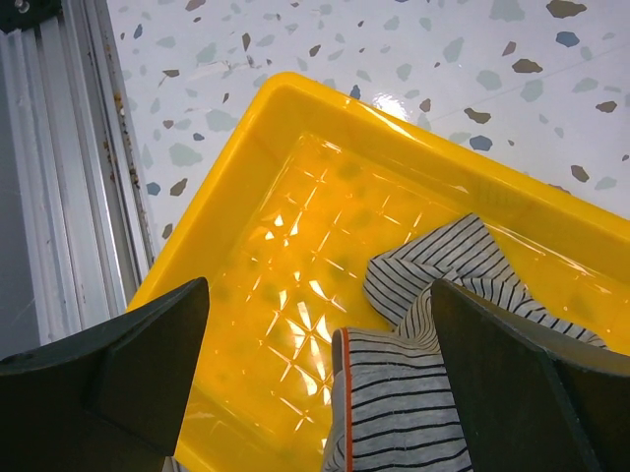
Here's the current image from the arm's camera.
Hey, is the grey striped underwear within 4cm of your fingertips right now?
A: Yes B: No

B

